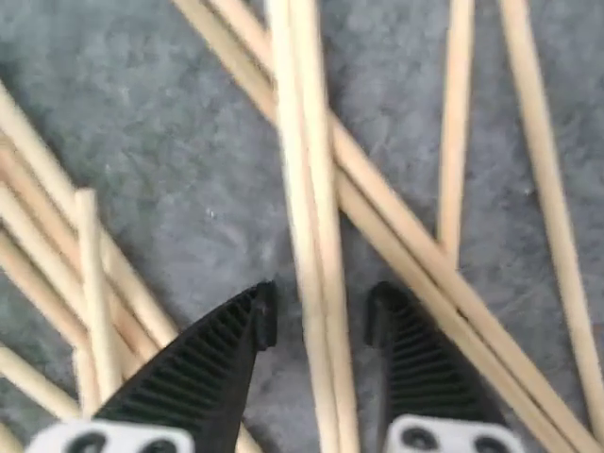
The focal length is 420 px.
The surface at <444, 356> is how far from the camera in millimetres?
95 millimeters

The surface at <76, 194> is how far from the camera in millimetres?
103 millimeters

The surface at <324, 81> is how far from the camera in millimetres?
110 millimeters

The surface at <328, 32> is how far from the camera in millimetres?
107 millimeters

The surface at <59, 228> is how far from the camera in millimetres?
111 millimeters

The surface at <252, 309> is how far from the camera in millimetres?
107 millimeters

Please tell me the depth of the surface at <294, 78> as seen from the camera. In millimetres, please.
103 millimeters

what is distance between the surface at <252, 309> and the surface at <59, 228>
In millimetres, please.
54 millimeters

